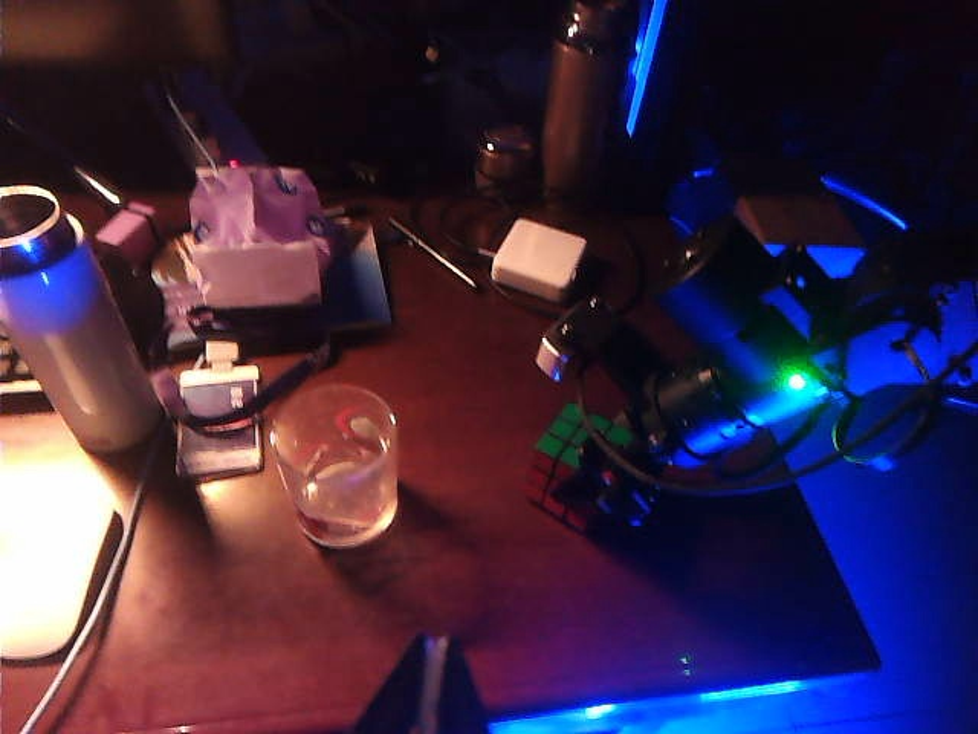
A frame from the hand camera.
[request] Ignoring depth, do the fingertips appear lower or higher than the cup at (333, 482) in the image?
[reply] lower
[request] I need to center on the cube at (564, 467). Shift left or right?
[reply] right
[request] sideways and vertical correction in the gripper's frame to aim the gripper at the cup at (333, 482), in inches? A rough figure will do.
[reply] 4 to the left, 8 down
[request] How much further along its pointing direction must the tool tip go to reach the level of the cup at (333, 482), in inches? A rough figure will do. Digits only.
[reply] 11
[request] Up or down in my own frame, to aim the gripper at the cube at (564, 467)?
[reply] down
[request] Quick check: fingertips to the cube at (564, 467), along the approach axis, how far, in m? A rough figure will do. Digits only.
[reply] 0.32
